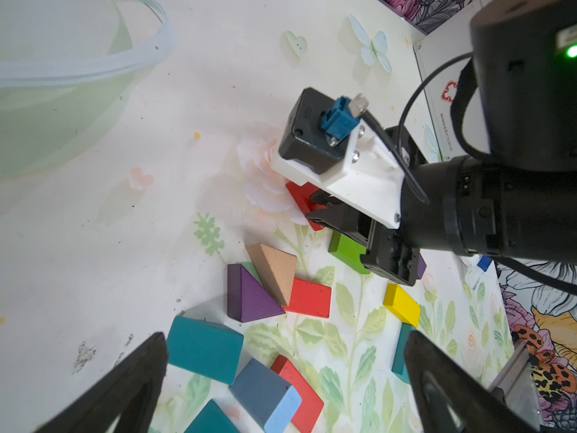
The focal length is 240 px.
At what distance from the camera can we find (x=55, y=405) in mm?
146

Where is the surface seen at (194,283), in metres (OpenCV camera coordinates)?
(-0.077, 0.050, 0.199)

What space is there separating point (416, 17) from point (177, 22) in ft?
1.960

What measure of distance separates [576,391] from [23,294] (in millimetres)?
937

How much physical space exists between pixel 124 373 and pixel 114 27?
24.3cm

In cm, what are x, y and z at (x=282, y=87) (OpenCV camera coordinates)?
(-0.7, -14.5, 28.7)

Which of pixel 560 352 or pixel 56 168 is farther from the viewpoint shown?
pixel 560 352

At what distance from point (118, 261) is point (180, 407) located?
0.109 meters

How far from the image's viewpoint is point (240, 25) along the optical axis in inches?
10.53

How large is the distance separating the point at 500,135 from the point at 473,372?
485 millimetres

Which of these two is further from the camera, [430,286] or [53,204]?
[430,286]

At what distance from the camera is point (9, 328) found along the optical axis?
0.461 feet

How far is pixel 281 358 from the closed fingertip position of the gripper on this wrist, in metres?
0.149

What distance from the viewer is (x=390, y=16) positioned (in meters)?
0.477

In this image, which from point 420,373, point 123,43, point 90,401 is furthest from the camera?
point 123,43

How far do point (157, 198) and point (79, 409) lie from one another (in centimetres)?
15.2

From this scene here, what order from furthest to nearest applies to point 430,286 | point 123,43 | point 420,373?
point 430,286
point 123,43
point 420,373

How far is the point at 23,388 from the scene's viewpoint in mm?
140

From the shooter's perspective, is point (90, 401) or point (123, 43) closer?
point (90, 401)

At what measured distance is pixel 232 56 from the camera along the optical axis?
0.254 meters

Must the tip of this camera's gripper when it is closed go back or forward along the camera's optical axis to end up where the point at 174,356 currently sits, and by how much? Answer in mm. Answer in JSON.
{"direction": "forward", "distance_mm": 80}

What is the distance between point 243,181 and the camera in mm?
239

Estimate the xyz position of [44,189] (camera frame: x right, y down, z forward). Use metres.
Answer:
(-0.158, -0.016, 0.157)

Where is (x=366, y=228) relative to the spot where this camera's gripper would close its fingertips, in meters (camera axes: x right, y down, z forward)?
(0.061, -0.039, 0.095)

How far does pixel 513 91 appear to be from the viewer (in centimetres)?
9.6

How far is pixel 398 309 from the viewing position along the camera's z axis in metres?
0.317

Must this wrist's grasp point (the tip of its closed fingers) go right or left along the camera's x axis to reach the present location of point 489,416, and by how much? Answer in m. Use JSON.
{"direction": "right", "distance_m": 0.049}
